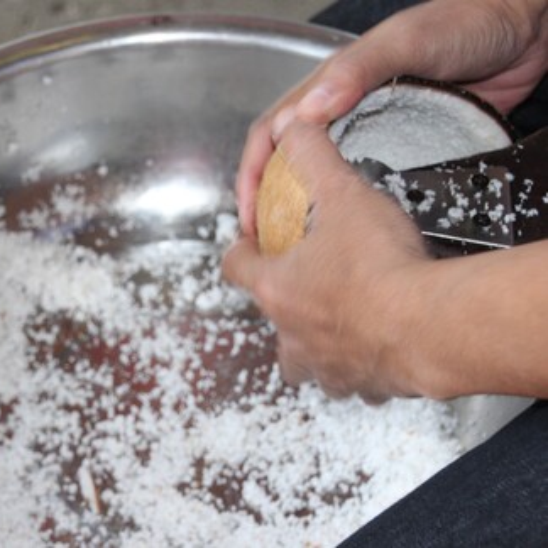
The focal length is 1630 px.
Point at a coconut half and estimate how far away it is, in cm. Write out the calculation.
Location: (386, 141)
Edge pixels: (257, 208), (481, 100)
Span in pixels = √((481 − 257)² + (208 − 100)²) = 249 px
Actual span ≈ 11.0 cm
Depth = focal length × actual span ÷ span in pixels = 1630 × 11.0 ÷ 249 = 72.0 cm
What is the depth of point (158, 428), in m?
0.802
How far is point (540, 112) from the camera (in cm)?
83.4
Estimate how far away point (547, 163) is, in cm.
68.4
